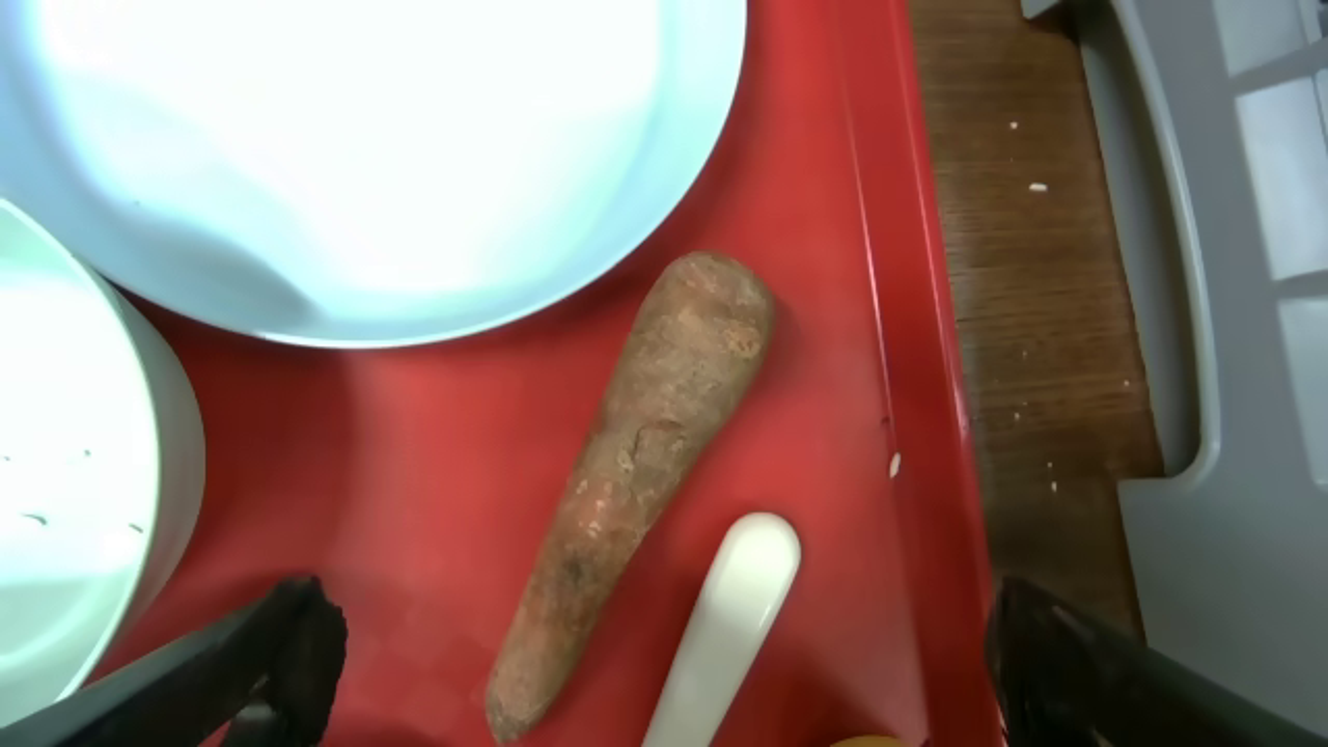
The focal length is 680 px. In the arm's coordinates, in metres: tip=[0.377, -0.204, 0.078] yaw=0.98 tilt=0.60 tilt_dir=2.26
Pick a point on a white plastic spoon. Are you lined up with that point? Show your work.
White plastic spoon: pixel (723, 611)
Where the gripper would land if it went straight down: (608, 550)
Gap right in the image ≈ 0.031 m
Gap up in the image ≈ -0.018 m
Image right, in the arm's axes = (cos(yaw), sin(yaw)) = (cos(0.98), sin(0.98)) = (0.557, 0.830)
Image up, in the arm's axes = (-sin(yaw), cos(yaw)) = (-0.830, 0.557)
Move = gap right * image right + gap up * image up = 0.031 * (0.557, 0.830) + (-0.018) * (-0.830, 0.557) = (0.032, 0.016) m
Target = tip + move = (0.377, -0.204) + (0.032, 0.016) = (0.409, -0.188) m
Length of the move = sqrt(0.032^2 + 0.016^2) = 0.036 m
Lined up (within 0.02 m)? 0.036 >= 0.02, so no
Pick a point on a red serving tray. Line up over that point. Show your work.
Red serving tray: pixel (833, 312)
Where the gripper would land if it went straight down: (608, 550)
Gap right in the image ≈ 0.067 m
Gap up in the image ≈ 0.064 m
Image right, in the arm's axes = (cos(yaw), sin(yaw)) = (cos(0.98), sin(0.98)) = (0.557, 0.830)
Image up, in the arm's axes = (-sin(yaw), cos(yaw)) = (-0.830, 0.557)
Move = gap right * image right + gap up * image up = 0.067 * (0.557, 0.830) + 0.064 * (-0.830, 0.557) = (-0.016, 0.091) m
Target = tip + move = (0.377, -0.204) + (-0.016, 0.091) = (0.361, -0.113) m
Length of the move = sqrt((-0.016)^2 + 0.091^2) = 0.092 m
Lined up to begin with (within 0.02 m)? 0.092 >= 0.02, so no
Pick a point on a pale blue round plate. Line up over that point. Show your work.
Pale blue round plate: pixel (374, 144)
Where the gripper would land if it went straight down: (608, 550)
Gap right in the image ≈ -0.061 m
Gap up in the image ≈ 0.101 m
Image right, in the arm's axes = (cos(yaw), sin(yaw)) = (cos(0.98), sin(0.98)) = (0.557, 0.830)
Image up, in the arm's axes = (-sin(yaw), cos(yaw)) = (-0.830, 0.557)
Move = gap right * image right + gap up * image up = -0.061 * (0.557, 0.830) + 0.101 * (-0.830, 0.557) = (-0.118, 0.006) m
Target = tip + move = (0.377, -0.204) + (-0.118, 0.006) = (0.259, -0.198) m
Length of the move = sqrt((-0.118)^2 + 0.006^2) = 0.118 m
Lined up to begin with (within 0.02 m)? 0.118 >= 0.02, so no
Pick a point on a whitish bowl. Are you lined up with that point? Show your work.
Whitish bowl: pixel (61, 517)
Where the gripper would land if it went straight down: (608, 550)
Gap right in the image ≈ -0.124 m
Gap up in the image ≈ 0.007 m
Image right, in the arm's axes = (cos(yaw), sin(yaw)) = (cos(0.98), sin(0.98)) = (0.557, 0.830)
Image up, in the arm's axes = (-sin(yaw), cos(yaw)) = (-0.830, 0.557)
Move = gap right * image right + gap up * image up = -0.124 * (0.557, 0.830) + 0.007 * (-0.830, 0.557) = (-0.075, -0.099) m
Target = tip + move = (0.377, -0.204) + (-0.075, -0.099) = (0.302, -0.303) m
Length of the move = sqrt((-0.075)^2 + (-0.099)^2) = 0.124 m
Lined up (within 0.02 m)? 0.124 >= 0.02, so no
